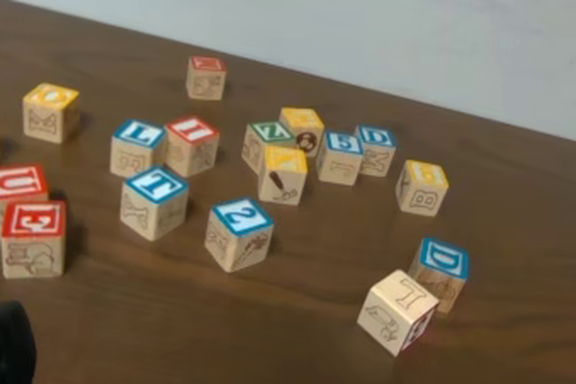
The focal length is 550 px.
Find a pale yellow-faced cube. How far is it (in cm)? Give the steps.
Position in the image: (51, 111)
Endpoints: (50, 84), (50, 141)
Apparent size = 141 - 84 = 57 px
True size: about 4.3 cm
Depth = focal length * true size / apparent size = 550 * 4.3 / 57 = 41.5 cm
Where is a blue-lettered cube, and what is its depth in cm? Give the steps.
Position in the image: (153, 189)
Endpoints: (154, 167), (154, 238)
Apparent size = 238 - 167 = 71 px
True size: about 4.5 cm
Depth = focal length * true size / apparent size = 550 * 4.5 / 71 = 34.9 cm
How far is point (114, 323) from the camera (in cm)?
28.7
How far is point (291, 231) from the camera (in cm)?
38.2
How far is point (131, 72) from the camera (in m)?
0.53
